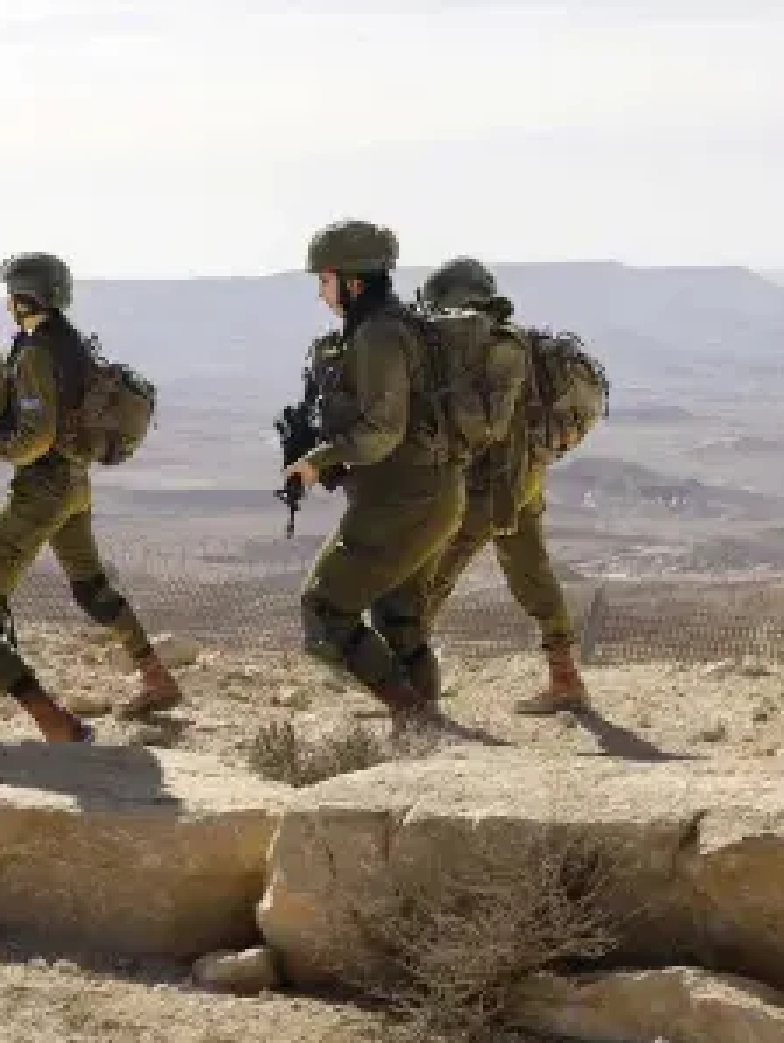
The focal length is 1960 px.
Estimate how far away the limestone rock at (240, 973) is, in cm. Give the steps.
Edges: (191, 978), (278, 967)
Actual size ≈ 21.0 cm
Size in pixels = √((278 − 191)² + (978 − 967)²) = 88 px
Depth = focal length × actual size ÷ size in pixels = 1960 × 21.0 ÷ 88 = 467.7 cm
